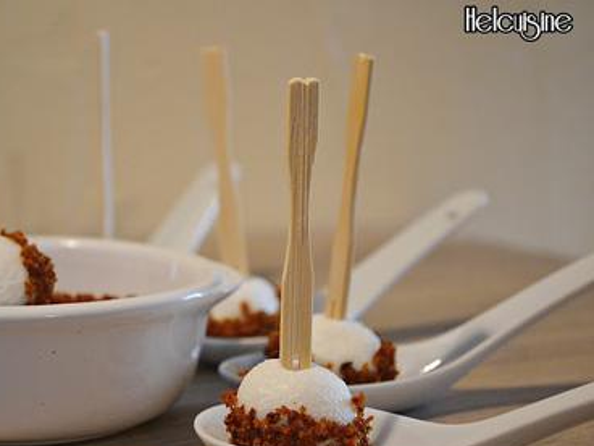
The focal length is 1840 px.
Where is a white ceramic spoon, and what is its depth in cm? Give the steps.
Pixel: (376, 267)
Endpoints: (205, 361), (486, 199)
Apparent span = sqrt((486 - 205)^2 + (361 - 199)^2) = 324 px
True span ≈ 10.0 cm
Depth = focal length * true span / apparent span = 1840 * 10.0 / 324 = 56.8 cm
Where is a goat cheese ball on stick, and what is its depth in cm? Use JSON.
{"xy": [291, 377], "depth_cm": 40.9}
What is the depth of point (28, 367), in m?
0.424
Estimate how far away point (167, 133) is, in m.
0.697
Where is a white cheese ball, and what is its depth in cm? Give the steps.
Pixel: (296, 391)
Endpoints: (241, 383), (351, 399)
Apparent span = sqrt((351 - 241)^2 + (399 - 383)^2) = 111 px
True span ≈ 2.5 cm
Depth = focal length * true span / apparent span = 1840 * 2.5 / 111 = 41.4 cm
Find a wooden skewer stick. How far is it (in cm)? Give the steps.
Pixel: (299, 228)
Endpoints: (296, 367), (302, 79)
Apparent span = sqrt((302 - 296)^2 + (367 - 79)^2) = 288 px
True span ≈ 6.4 cm
Depth = focal length * true span / apparent span = 1840 * 6.4 / 288 = 40.9 cm
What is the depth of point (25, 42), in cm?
64.2
